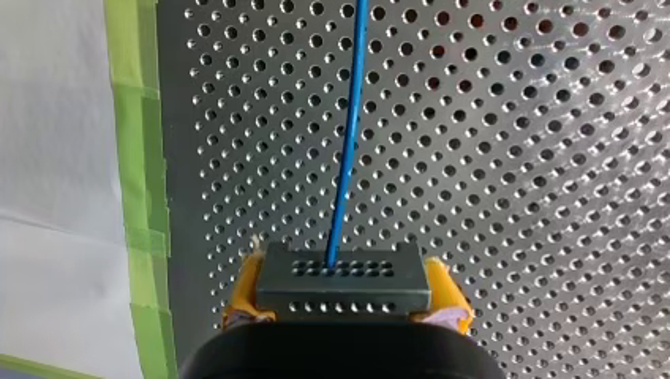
### If I'm looking through this camera, how far away is the perforated tabletop at (512, 158)?
Around 32.5 cm.

### Which sits closer to the camera, the point at (299, 177) or the point at (10, 180), in this frame?
The point at (299, 177).

### what is distance of the white sheet at (54, 158) to the camera
Around 41.6 cm.

### i need the depth for the point at (293, 237)
Around 39.3 cm.

### Of the two, the point at (392, 22) and the point at (485, 256), which is closest to the camera?
The point at (392, 22).

